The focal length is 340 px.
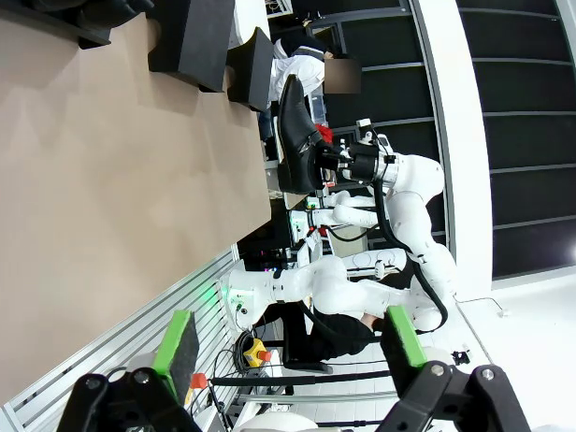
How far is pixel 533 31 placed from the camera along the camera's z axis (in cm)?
307.4

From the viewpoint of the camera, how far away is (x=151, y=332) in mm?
688

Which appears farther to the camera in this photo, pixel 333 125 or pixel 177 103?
pixel 333 125

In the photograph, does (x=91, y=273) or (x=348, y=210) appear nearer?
(x=91, y=273)

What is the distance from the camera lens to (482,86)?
3469 mm

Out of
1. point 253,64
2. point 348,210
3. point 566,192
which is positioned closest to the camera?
point 253,64

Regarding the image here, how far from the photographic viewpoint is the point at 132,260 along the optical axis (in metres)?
0.47

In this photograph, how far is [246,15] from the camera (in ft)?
3.90

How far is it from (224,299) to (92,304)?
70.5 cm

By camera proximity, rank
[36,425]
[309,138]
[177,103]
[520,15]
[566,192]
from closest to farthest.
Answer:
1. [36,425]
2. [177,103]
3. [309,138]
4. [520,15]
5. [566,192]

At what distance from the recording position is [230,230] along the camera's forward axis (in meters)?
0.87

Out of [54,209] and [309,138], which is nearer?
[54,209]

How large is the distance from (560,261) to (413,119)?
2908mm

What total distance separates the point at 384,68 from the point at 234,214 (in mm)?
3853

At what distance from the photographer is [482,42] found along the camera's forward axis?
332.3 cm

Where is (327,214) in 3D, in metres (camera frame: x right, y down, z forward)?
(0.265, -0.010, 2.255)

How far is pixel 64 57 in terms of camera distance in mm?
341

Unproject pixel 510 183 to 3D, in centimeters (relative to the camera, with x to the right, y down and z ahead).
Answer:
(279.6, -41.9, 363.1)

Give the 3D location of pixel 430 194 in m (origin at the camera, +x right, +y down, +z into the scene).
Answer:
(0.350, -0.055, 0.783)

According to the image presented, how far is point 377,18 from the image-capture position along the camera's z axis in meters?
3.83

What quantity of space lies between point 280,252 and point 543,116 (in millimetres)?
3825

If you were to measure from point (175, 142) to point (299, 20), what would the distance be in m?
4.25

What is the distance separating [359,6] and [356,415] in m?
4.66
